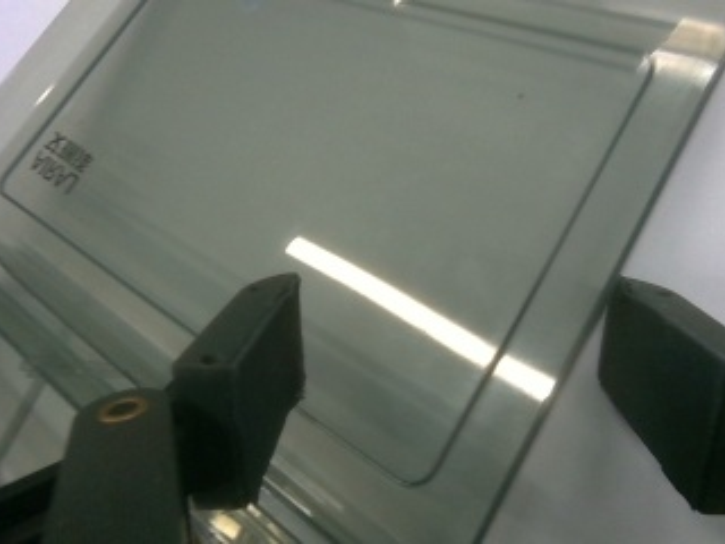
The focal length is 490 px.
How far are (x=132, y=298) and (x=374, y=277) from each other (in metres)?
0.09

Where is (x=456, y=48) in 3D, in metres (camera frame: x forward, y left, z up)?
(0.137, -0.027, 0.063)

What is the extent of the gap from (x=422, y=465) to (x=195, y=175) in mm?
116

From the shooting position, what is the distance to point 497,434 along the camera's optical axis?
11.0 cm

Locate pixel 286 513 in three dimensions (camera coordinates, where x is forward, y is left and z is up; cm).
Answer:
(12.3, 1.8, -5.9)

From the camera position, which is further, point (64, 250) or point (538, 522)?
point (64, 250)

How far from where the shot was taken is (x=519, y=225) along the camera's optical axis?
119mm

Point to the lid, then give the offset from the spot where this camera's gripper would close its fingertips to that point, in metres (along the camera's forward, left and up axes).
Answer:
(381, 171), offset (0.028, 0.013, 0.035)

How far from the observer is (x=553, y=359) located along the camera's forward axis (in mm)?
108

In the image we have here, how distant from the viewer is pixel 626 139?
11.2 cm

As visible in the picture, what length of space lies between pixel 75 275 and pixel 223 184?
6.5cm

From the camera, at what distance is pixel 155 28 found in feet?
0.64

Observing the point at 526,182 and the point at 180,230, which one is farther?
the point at 180,230

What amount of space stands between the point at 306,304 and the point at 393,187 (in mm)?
40

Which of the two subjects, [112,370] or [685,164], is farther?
[112,370]

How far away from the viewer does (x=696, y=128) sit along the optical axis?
10.6cm

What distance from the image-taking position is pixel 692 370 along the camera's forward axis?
0.215 ft

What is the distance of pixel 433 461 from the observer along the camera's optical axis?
0.11 m
